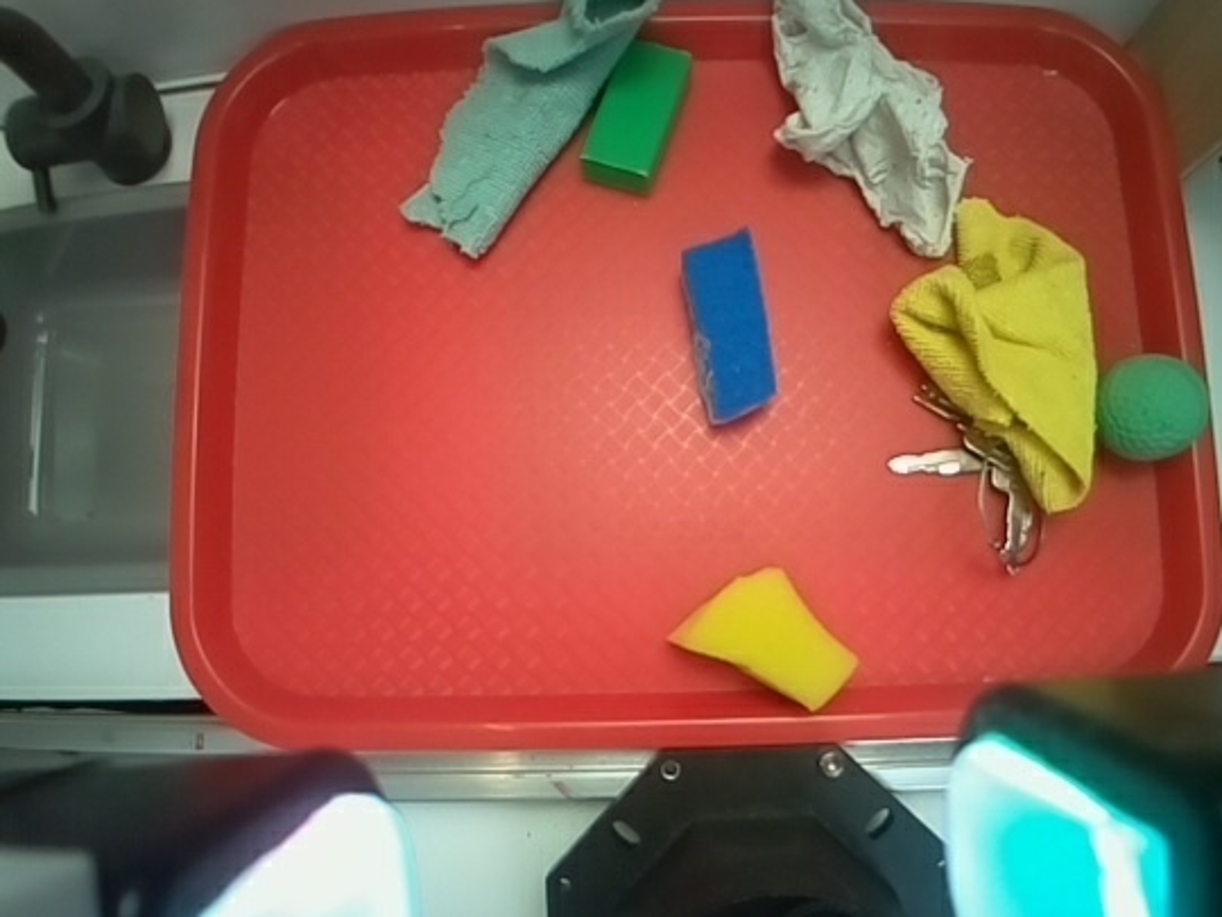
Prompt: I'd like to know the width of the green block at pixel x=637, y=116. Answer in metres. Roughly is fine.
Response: It measures about 0.03 m.

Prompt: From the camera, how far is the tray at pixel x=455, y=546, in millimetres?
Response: I'd estimate 285 mm.

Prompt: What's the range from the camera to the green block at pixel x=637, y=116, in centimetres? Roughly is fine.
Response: Maybe 29 cm.

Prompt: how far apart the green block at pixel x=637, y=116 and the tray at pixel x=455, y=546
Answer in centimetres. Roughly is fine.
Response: Around 18 cm, point to point.

